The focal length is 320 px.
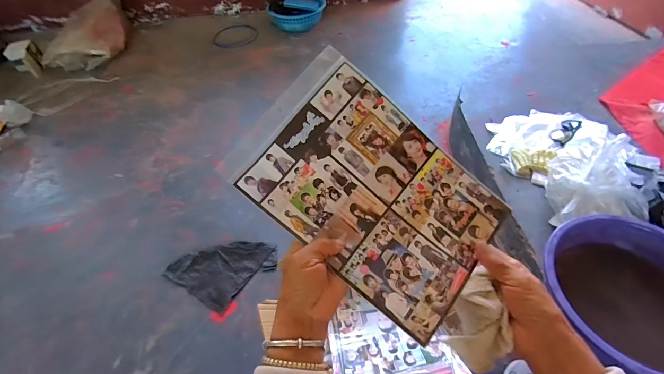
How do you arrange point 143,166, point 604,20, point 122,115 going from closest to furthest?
point 143,166
point 122,115
point 604,20

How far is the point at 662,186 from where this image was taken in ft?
2.195

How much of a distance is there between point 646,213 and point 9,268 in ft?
5.437

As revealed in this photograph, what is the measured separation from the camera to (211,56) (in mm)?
1698

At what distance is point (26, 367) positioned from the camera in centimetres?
77.5

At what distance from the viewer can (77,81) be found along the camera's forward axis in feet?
5.212

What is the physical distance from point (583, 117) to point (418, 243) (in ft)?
2.968

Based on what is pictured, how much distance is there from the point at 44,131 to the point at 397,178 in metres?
1.722

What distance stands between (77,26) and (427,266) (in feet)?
7.783

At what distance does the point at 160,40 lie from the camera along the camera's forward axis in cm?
182.7

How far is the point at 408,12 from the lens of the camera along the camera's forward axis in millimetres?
1968

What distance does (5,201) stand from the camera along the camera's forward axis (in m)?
1.174

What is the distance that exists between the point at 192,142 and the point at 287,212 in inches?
43.51

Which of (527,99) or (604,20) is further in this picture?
(604,20)

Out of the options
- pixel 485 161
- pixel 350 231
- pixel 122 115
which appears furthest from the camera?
pixel 122 115

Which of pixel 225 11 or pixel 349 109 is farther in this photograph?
pixel 225 11

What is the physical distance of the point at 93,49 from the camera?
1735 millimetres

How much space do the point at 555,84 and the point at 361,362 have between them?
40.92 inches

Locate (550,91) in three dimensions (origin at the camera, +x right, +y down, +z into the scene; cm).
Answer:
(70.2, -30.8, 102.7)

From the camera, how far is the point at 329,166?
0.347 m

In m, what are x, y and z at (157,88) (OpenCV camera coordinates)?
(-0.827, -0.465, 1.511)

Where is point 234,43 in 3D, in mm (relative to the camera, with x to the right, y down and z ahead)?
(-545, -803, 1788)

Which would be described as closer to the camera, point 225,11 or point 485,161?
point 485,161
